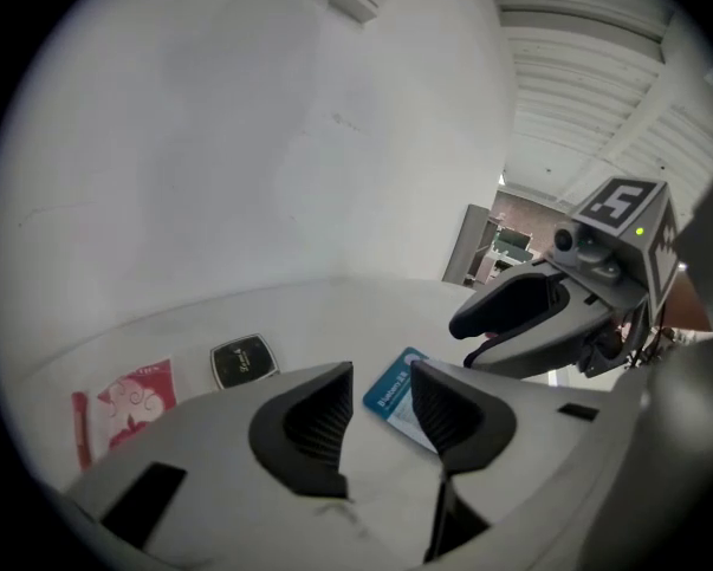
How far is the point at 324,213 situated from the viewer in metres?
0.329

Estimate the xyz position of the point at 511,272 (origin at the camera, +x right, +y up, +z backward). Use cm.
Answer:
(14.3, 1.0, -13.0)

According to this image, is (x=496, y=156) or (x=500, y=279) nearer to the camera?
(x=500, y=279)

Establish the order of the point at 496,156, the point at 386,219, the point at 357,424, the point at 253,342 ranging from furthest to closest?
the point at 496,156, the point at 386,219, the point at 253,342, the point at 357,424

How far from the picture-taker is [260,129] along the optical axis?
18.7 centimetres

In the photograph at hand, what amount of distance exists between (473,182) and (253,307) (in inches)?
43.90

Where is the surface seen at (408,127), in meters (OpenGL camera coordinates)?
(0.124, 0.400, -0.340)

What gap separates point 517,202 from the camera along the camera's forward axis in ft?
10.112

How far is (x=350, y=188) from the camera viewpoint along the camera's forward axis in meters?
0.338

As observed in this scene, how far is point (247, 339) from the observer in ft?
0.631

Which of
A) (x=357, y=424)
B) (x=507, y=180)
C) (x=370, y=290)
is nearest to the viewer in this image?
(x=357, y=424)

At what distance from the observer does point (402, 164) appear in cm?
39.4

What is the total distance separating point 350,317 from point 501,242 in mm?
3519

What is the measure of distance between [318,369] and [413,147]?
1.768 feet

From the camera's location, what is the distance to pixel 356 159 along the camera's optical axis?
31.1cm

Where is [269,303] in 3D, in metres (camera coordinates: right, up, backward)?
(-0.146, -0.030, -0.284)

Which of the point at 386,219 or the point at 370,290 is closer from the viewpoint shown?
the point at 370,290

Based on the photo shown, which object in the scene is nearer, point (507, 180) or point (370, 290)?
point (370, 290)

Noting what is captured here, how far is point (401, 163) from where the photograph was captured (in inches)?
15.38

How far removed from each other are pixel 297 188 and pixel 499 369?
13.49 inches

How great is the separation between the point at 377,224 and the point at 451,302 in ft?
0.886

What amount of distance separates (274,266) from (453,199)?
0.769 meters

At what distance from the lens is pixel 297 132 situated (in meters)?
0.221
